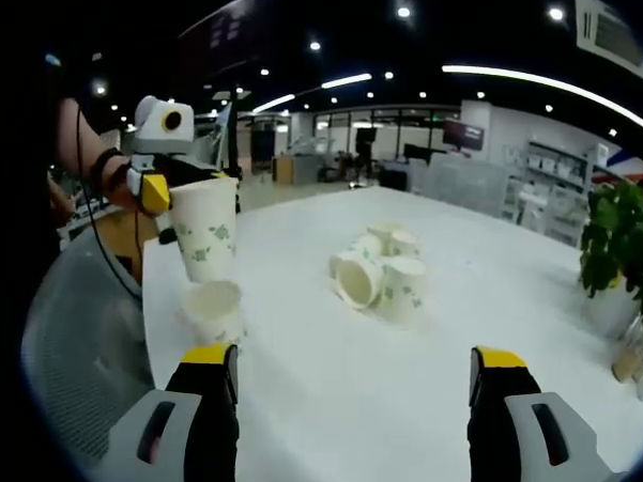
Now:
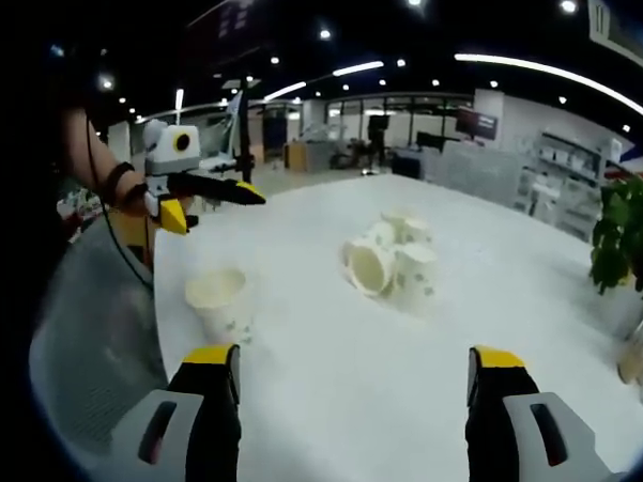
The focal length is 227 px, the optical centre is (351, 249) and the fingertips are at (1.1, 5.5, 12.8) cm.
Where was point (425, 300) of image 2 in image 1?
[413, 312]
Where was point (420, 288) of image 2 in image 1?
[409, 300]
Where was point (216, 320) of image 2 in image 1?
[206, 330]
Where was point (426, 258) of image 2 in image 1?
[414, 271]
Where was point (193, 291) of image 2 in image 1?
[180, 299]
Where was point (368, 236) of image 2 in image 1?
[355, 249]
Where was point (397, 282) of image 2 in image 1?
[385, 295]
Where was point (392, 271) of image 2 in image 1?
[379, 285]
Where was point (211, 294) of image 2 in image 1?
[200, 304]
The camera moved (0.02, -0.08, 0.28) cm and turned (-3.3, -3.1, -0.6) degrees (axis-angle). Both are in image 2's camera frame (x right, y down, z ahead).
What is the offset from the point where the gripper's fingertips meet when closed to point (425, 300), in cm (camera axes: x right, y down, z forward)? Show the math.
In image 1: (413, 312)
Lens distortion: small
Corrected for the turn = (413, 312) rotated by (3.3, 3.1, 0.6) degrees = (425, 300)
Disparity in x = 425 - 425 = 0 px, too small to triangulate
Estimated depth ≈ 29.4 cm
Right of the camera ≈ 10.1 cm
Down from the camera ≈ 7.1 cm
Offset = (right, down, depth) - fingertips = (10.1, 7.1, 29.4) - (1.1, 5.5, 12.8) = (9.0, 1.6, 16.6) cm
Is that point where the fingertips would close? no
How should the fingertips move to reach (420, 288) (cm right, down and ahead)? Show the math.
In image 1: (409, 300)
Lens distortion: small
Corrected for the turn = (409, 300) rotated by (3.3, 3.1, 0.6) degrees = (421, 288)
Disparity in x = 421 - 420 = 1 px, too small to triangulate
Estimated depth ≈ 28.0 cm
Right of the camera ≈ 9.0 cm
Down from the camera ≈ 5.0 cm
Offset = (right, down, depth) - fingertips = (9.0, 5.0, 28.0) - (1.1, 5.5, 12.8) = (7.9, -0.5, 15.2) cm
Is that point where the fingertips would close? no
